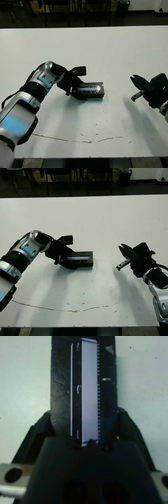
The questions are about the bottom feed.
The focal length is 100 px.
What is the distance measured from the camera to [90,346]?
0.291ft

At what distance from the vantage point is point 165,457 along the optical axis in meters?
0.125

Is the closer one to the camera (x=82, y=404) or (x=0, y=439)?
(x=82, y=404)

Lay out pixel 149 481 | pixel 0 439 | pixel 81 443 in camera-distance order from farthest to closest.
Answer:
pixel 0 439 > pixel 81 443 > pixel 149 481

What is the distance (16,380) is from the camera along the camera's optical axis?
11.5 cm

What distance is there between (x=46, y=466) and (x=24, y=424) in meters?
0.084

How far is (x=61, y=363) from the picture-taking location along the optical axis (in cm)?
8.5

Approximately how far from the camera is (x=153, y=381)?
13.1cm

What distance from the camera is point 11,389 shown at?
114 mm

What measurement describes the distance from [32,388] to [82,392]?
0.065 m

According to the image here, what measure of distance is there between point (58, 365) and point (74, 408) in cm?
3.8

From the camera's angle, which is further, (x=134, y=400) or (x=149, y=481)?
(x=134, y=400)

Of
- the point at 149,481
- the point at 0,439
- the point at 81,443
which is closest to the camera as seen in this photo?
the point at 149,481

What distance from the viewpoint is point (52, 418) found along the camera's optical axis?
83 millimetres

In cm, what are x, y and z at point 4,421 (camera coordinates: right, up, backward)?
(-8.6, -0.2, -11.1)

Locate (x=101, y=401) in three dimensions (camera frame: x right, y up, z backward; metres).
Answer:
(0.015, 0.015, -0.086)

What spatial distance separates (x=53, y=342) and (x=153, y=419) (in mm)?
135

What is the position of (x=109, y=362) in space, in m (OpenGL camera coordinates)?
(0.022, 0.050, -0.090)

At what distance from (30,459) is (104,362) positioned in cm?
9.3

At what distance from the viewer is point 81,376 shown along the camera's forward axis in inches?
3.38

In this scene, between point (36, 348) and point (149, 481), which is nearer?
point (149, 481)

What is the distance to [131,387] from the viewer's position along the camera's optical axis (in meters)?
0.128

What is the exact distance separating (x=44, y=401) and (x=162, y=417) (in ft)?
0.474
